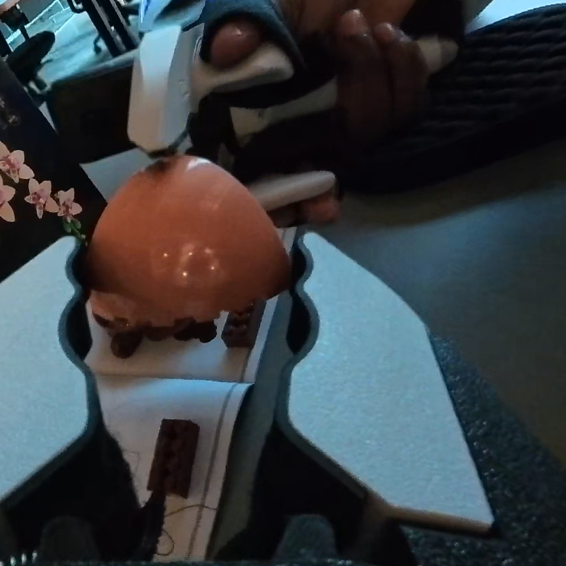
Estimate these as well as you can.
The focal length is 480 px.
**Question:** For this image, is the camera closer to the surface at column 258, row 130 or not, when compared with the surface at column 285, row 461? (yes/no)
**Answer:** no

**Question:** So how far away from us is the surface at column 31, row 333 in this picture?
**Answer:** 84 mm

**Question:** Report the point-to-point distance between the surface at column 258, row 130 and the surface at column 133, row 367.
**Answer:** 157 mm

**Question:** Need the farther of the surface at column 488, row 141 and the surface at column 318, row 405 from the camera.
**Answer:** the surface at column 488, row 141

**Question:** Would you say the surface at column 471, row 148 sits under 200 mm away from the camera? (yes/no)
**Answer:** no

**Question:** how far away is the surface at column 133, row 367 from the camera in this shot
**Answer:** 275 mm

